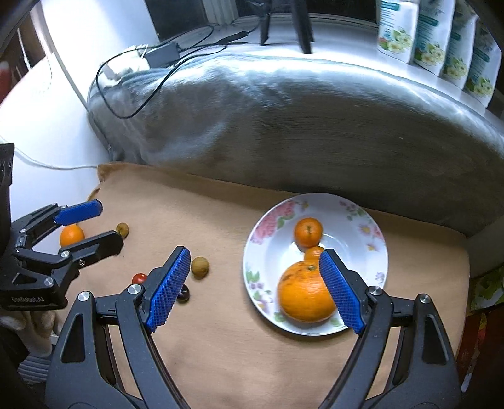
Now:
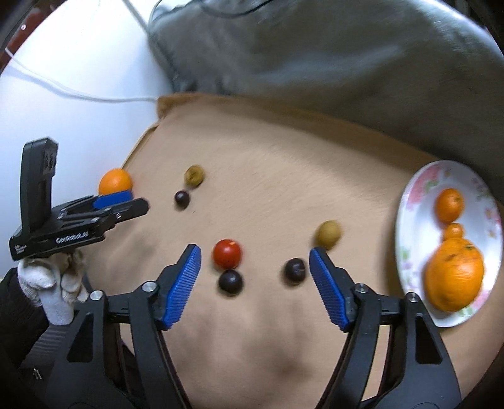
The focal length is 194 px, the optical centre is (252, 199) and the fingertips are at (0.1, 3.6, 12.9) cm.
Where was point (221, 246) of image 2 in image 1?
[137, 277]
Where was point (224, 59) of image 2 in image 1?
[135, 140]
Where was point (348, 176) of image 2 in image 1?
[218, 222]
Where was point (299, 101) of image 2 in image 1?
[181, 170]
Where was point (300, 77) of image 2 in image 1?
[176, 154]
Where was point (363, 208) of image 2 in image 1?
[228, 245]
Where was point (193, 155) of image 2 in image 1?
[121, 215]
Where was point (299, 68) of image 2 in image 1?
[174, 147]
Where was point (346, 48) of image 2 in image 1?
[195, 130]
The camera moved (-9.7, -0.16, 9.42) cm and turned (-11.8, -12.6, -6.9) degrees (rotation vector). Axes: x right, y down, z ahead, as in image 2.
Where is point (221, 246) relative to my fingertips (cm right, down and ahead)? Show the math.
In image 1: (137, 277)
Lens distortion: too large to triangulate
Depth ≈ 19.3 cm
Right of the camera = (x - centre x) × depth / focal length = (221 - 252) × 19.3 / 194 = -3.1 cm
Down from the camera = (y - centre y) × depth / focal length = (246 - 199) × 19.3 / 194 = 4.7 cm
From the fingertips = (right, down, depth) - fingertips = (-3.1, 4.7, 19.3) - (0.1, 3.6, 12.9) = (-3.2, 1.1, 6.4) cm
Between the fingers? no
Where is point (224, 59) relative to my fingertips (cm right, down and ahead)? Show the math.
In image 1: (135, 140)
Lens distortion: too large to triangulate
Depth ≈ 22.5 cm
Right of the camera ≈ -4.1 cm
Down from the camera ≈ -20.3 cm
From the fingertips = (right, down, depth) - fingertips = (-4.1, -20.3, 22.5) - (0.1, 3.6, 12.9) = (-4.2, -23.9, 9.6) cm
Between the fingers? no
